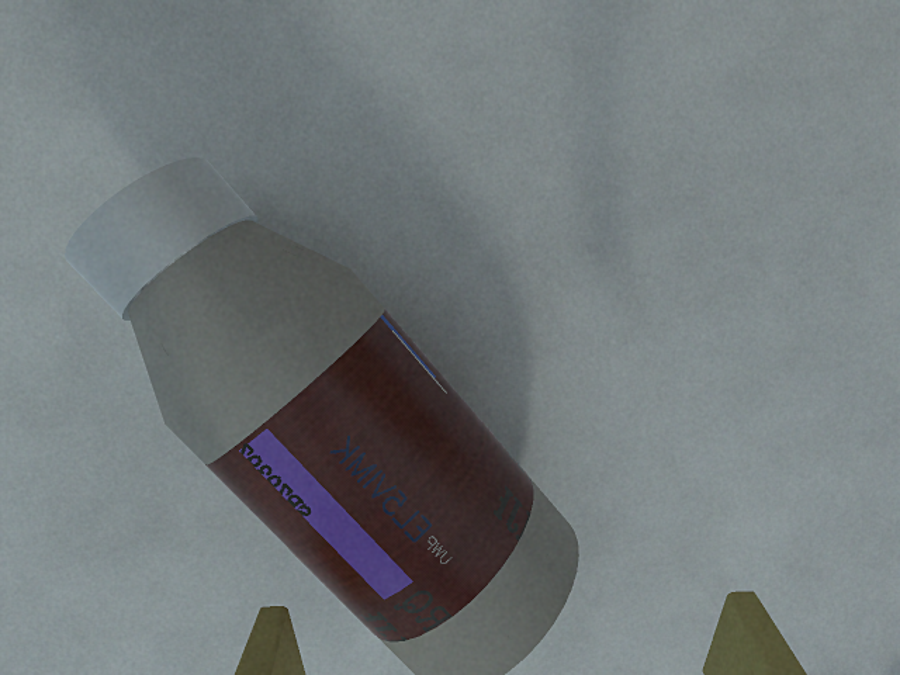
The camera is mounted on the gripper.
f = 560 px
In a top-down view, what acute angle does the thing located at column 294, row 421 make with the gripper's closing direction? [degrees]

52 deg.

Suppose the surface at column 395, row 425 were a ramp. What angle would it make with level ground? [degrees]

34 deg.

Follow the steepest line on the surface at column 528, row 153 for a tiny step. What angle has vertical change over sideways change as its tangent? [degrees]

0 deg.

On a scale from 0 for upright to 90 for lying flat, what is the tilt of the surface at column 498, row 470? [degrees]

26 deg.

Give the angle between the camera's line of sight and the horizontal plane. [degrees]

80 deg.

